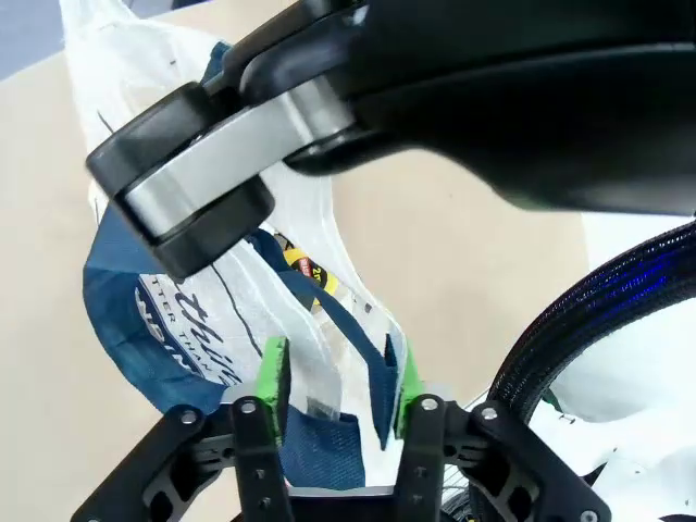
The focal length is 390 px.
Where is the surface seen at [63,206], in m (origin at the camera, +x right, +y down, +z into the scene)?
(-0.263, -0.056, 0.296)

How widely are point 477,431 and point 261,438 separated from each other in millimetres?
58

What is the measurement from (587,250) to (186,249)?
74.7 cm

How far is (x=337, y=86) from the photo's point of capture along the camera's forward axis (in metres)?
0.053

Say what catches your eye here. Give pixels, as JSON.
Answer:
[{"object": "yellow-black pack", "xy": [306, 268]}, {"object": "navy handle", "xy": [376, 387]}]

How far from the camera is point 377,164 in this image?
0.435 metres

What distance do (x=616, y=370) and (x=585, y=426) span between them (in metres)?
0.163

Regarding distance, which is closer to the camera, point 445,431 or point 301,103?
point 301,103

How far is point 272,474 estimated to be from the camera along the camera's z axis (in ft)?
0.263

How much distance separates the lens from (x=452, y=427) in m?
0.103

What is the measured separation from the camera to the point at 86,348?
315mm

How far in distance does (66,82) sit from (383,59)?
0.390 metres

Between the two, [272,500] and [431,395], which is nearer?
[272,500]

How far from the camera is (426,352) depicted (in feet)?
1.612

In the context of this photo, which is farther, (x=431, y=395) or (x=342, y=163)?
(x=431, y=395)

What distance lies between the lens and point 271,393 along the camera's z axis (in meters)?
0.113

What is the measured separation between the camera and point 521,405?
0.352ft

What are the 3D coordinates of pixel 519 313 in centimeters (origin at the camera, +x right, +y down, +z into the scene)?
(26.3, 7.2, 56.3)
